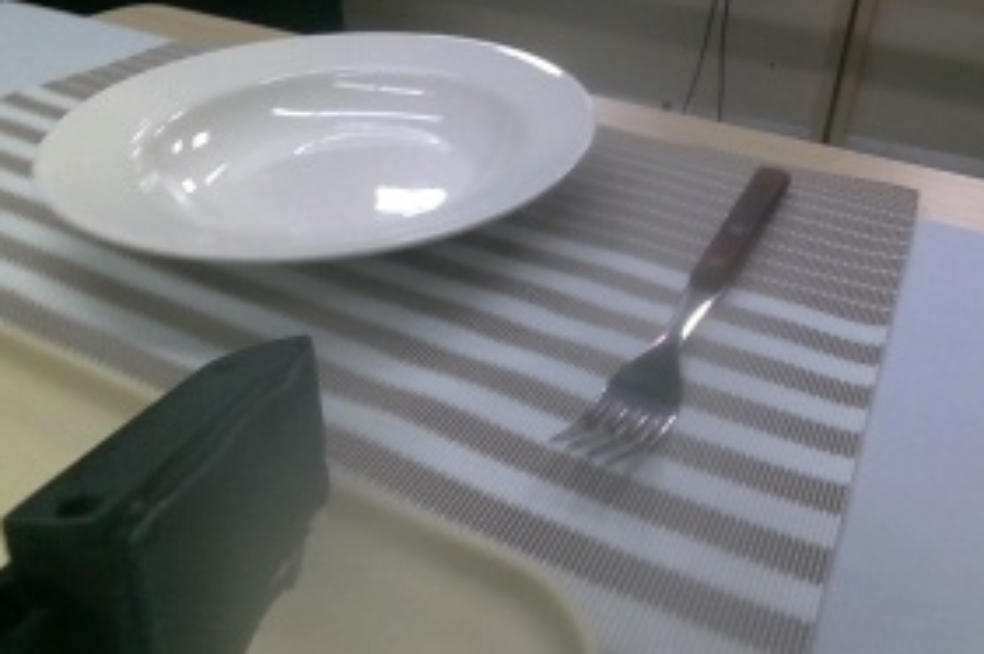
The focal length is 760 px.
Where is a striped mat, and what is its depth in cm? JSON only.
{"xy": [779, 473], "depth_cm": 21.2}
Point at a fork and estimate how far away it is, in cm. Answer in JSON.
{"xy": [674, 330], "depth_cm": 26.0}
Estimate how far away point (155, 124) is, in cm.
31.9
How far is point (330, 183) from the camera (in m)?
0.322
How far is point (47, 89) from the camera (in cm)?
40.6
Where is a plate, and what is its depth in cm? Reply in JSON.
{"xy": [313, 141], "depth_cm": 35.1}
